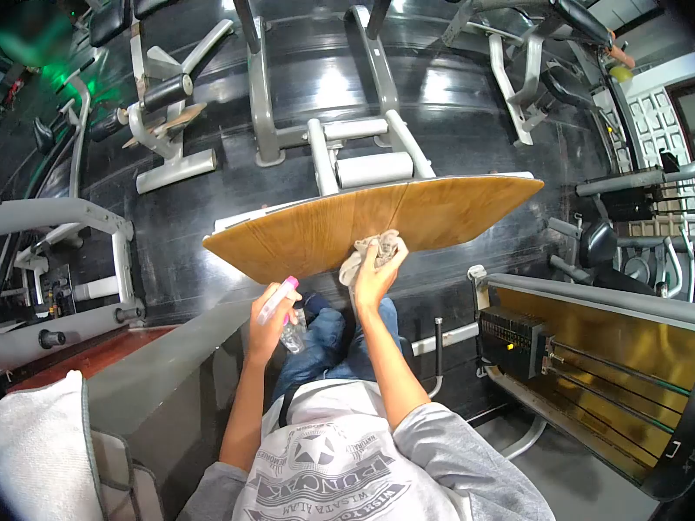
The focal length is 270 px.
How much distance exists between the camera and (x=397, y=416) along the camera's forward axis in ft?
1.203

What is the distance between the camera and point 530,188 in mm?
385

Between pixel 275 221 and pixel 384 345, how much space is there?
0.853 feet

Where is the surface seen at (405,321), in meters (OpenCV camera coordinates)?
(0.316, 0.332, 1.407)

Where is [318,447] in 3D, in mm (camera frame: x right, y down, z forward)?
(-36, 235, 274)

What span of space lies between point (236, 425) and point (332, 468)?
0.177 m

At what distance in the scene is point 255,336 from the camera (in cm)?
37.4

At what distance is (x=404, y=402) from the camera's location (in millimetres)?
372

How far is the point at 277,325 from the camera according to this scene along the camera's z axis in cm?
37.6

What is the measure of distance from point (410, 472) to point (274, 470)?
167mm

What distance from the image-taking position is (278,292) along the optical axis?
39.2cm

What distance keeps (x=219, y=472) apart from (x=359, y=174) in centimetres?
55.2

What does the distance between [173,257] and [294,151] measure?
0.823 meters

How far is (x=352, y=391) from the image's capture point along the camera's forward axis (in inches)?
17.80

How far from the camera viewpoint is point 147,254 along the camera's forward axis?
1161 millimetres

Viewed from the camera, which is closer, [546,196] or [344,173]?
[344,173]

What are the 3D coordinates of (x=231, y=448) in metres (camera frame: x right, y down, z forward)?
(-0.182, 0.292, 0.311)

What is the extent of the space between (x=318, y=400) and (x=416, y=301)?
101.4 centimetres

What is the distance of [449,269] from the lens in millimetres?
1324
